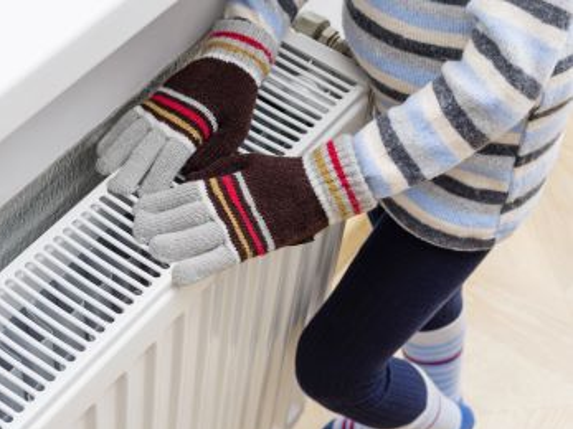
Depth of the knitted glove at <250, 208> from the viewer?
A. 33cm
B. 132cm
C. 16cm
D. 66cm

B. 132cm

Less than 300cm between the lens and the radiator valve at <321, 32>?
A. Yes
B. No

A. Yes

How far is the glove cuff at <339, 180> from me, looking through this camera?
A. 133cm
B. 236cm
C. 75cm
D. 418cm

A. 133cm

Which of the spot at pixel <549, 53> and the spot at pixel <497, 380> is at the greater distance from the camera?
A. the spot at pixel <549, 53>
B. the spot at pixel <497, 380>

B. the spot at pixel <497, 380>

In this picture, how far from the camera is the spot at pixel <265, 218>?
A. 211cm
B. 132cm
C. 338cm
D. 83cm

B. 132cm

What's the distance between the glove cuff at <339, 180> and the knitted glove at <250, 208>?
A. 7cm
B. 4cm
C. 2cm

A. 7cm

